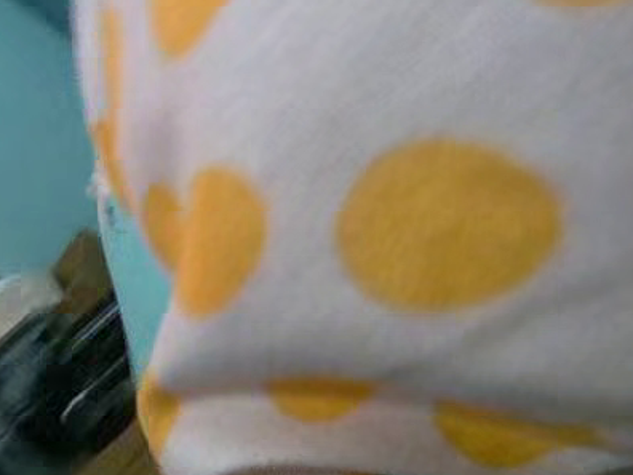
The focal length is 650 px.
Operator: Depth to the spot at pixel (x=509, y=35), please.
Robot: 7.4 centimetres
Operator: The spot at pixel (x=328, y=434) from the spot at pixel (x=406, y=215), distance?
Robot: 2.7 centimetres
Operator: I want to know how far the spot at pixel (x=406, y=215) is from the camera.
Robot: 7.4 centimetres
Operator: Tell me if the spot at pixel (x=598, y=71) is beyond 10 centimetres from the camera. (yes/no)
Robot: no
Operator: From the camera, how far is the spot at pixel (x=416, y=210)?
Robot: 7.4 centimetres
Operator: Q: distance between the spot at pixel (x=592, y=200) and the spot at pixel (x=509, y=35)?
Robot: 2.1 centimetres
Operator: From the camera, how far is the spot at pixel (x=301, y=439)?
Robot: 6.0 centimetres
